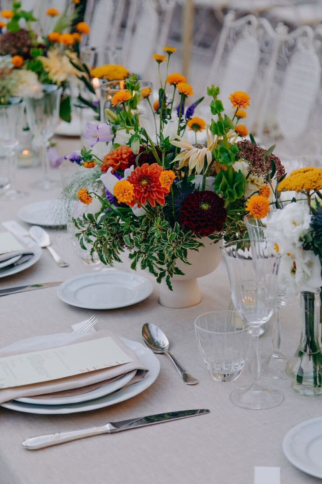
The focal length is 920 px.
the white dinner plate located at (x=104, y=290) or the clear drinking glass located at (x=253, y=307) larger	the clear drinking glass
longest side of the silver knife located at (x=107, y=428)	0.23m
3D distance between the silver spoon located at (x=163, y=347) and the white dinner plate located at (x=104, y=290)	0.21m
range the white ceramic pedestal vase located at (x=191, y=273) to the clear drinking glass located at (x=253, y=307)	0.25m
